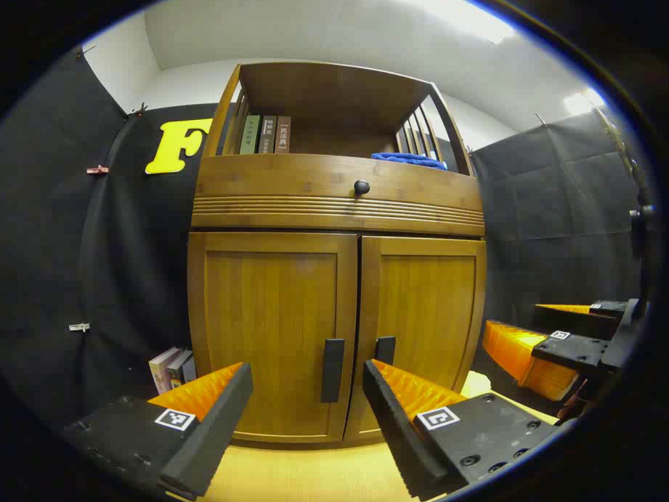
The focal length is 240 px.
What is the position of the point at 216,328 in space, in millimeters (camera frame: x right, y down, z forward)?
(-196, 148, 334)

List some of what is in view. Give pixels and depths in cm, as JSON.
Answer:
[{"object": "cabinet", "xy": [338, 332], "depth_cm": 37.1}]

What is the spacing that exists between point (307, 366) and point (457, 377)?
1.135ft

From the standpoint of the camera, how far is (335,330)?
37.1 cm

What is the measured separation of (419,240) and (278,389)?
0.40 metres

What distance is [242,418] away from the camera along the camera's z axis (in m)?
0.34

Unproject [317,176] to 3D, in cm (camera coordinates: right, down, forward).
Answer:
(-2.8, -14.8, 38.4)

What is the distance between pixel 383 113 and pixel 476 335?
2.744 ft

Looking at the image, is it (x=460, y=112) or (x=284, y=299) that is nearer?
(x=284, y=299)

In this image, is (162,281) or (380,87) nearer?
(380,87)

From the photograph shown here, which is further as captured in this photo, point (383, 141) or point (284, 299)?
point (383, 141)

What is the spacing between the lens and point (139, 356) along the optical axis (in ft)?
2.03

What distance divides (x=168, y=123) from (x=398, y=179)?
1.03m

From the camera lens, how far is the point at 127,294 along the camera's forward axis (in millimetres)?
626

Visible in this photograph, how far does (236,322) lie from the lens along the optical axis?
13.52 inches

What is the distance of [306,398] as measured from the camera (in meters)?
0.36

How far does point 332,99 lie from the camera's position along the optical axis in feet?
2.07

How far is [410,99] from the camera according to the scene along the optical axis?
594 mm
